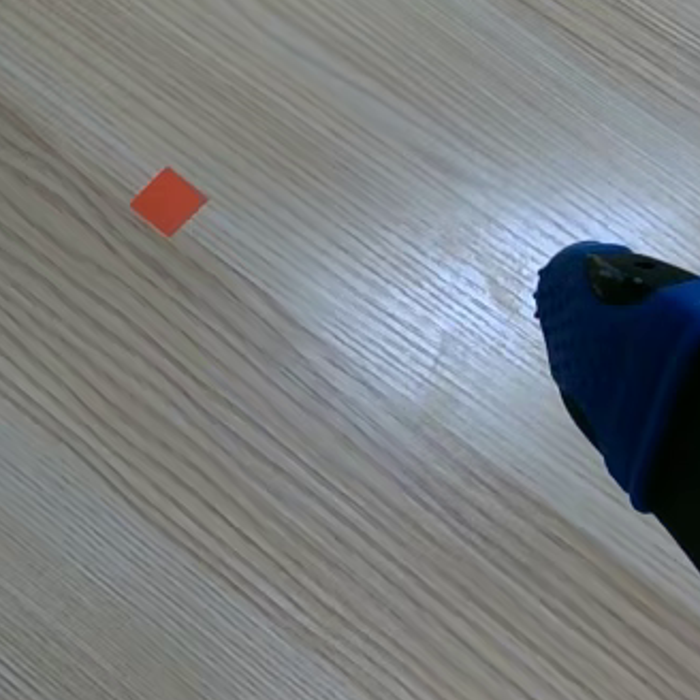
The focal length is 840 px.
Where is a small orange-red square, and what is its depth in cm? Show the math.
Pixel: (169, 199)
Opposite edges: (149, 183), (187, 220)
Size in pixels = √((187 − 149)² + (220 − 183)²) = 53 px
True size ≈ 1.9 cm
Depth = focal length × true size ÷ size in pixels = 840 × 1.9 ÷ 53 = 30.1 cm
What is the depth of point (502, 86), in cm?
33.4
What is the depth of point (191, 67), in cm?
31.7
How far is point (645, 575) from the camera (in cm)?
28.1
